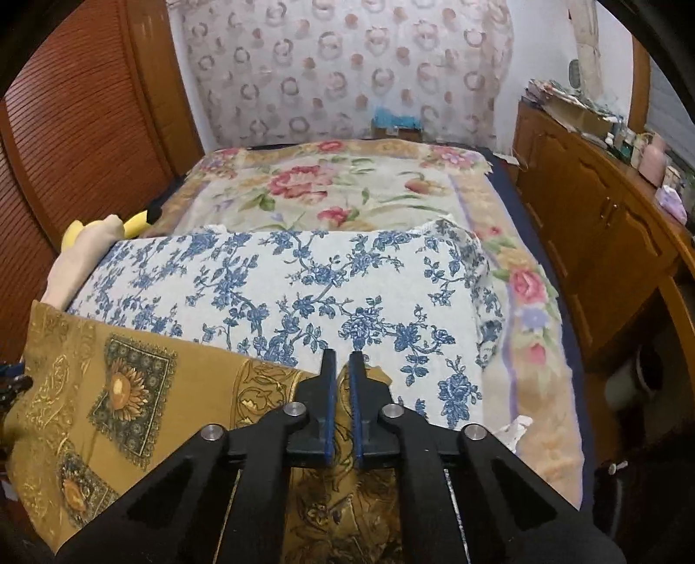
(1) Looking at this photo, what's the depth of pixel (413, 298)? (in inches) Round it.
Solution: 8 inches
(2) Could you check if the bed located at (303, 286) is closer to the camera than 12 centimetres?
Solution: no
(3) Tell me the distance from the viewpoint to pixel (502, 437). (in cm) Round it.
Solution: 30 centimetres
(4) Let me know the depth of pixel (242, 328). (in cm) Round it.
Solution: 21 centimetres
